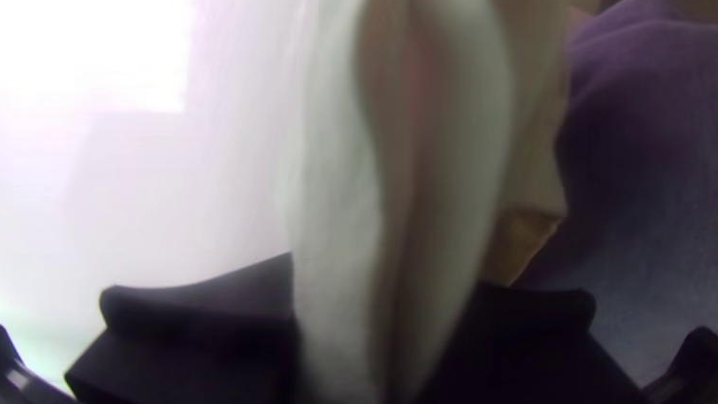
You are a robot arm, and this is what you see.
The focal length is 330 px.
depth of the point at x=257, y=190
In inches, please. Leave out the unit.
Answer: 22.7
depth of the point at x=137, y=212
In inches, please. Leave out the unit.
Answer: 19.7
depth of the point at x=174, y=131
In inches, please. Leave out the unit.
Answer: 17.2
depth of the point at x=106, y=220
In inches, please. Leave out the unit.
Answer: 18.9
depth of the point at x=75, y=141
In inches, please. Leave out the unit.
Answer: 14.3
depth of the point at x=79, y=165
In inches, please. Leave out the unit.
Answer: 15.3
